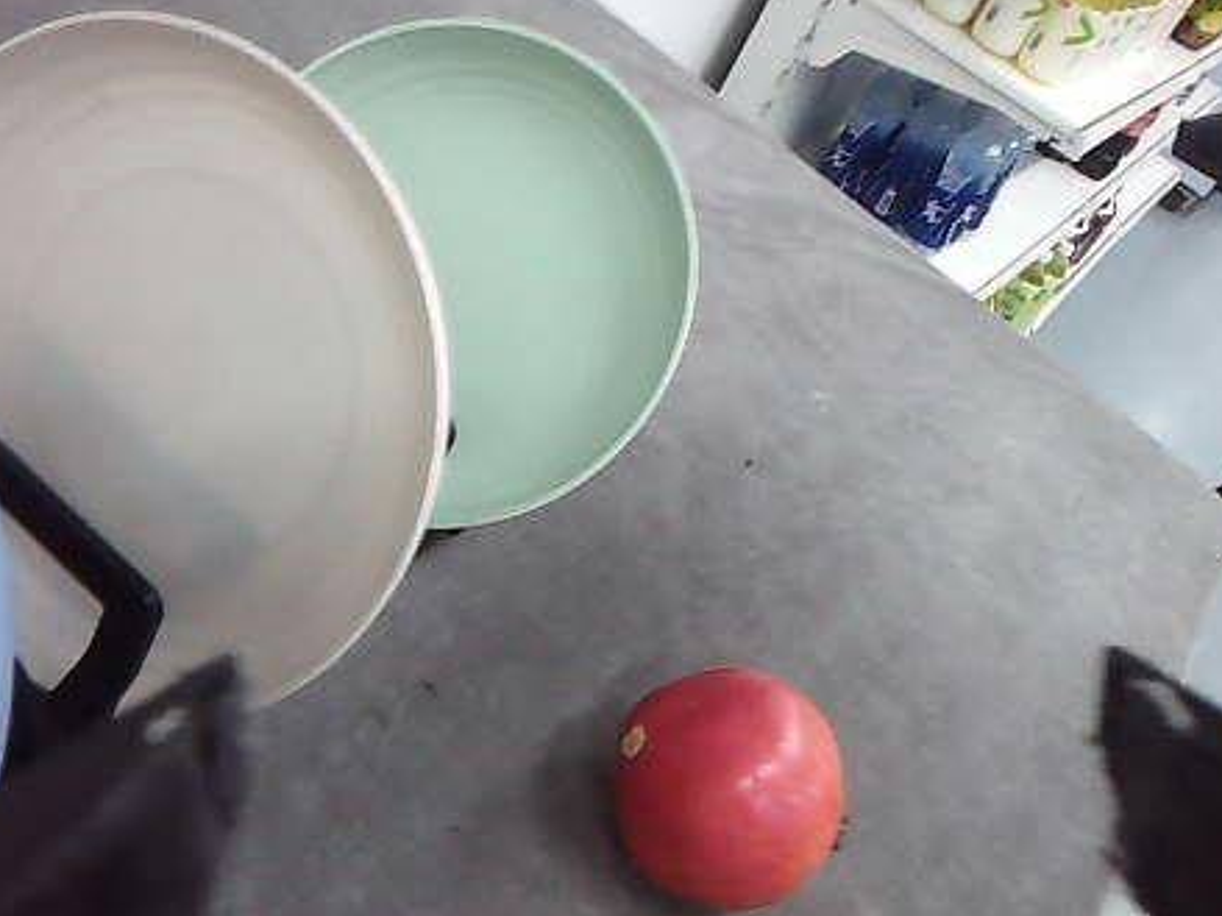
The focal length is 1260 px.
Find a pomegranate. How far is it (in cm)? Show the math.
Position in the image: (727, 780)
Edge pixels: (729, 666), (729, 909)
Size in pixels = 909 - 666 = 243 px
True size: about 8.0 cm
Distance from the camera = focal length * true size / size in pixels = 1260 * 8.0 / 243 = 41.5 cm
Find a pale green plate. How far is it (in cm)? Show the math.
Position in the image: (535, 174)
Edge pixels: (465, 21), (592, 472)
Size in pixels = sqrt((592 - 465)^2 + (472 - 21)^2) = 469 px
True size: about 18.9 cm
Distance from the camera = focal length * true size / size in pixels = 1260 * 18.9 / 469 = 50.8 cm
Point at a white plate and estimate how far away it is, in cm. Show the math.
Position in the image: (157, 263)
Edge pixels: (21, 37), (368, 621)
Size in pixels = sqrt((368 - 21)^2 + (621 - 37)^2) = 679 px
True size: about 19.8 cm
Distance from the camera = focal length * true size / size in pixels = 1260 * 19.8 / 679 = 36.7 cm
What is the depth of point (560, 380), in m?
0.51
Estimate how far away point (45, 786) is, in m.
0.10
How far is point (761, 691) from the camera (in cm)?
45.0
